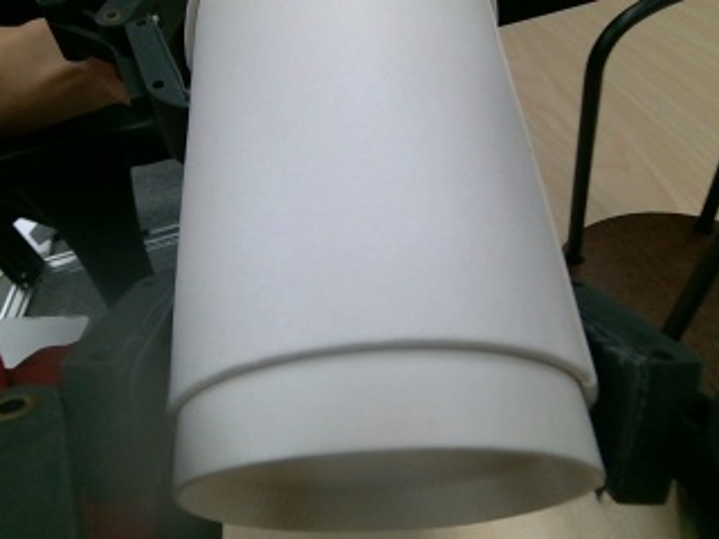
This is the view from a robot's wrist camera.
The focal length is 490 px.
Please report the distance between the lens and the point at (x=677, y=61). 0.378 meters.
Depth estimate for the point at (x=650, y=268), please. 0.246 meters.
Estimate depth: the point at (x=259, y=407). 0.048 meters.
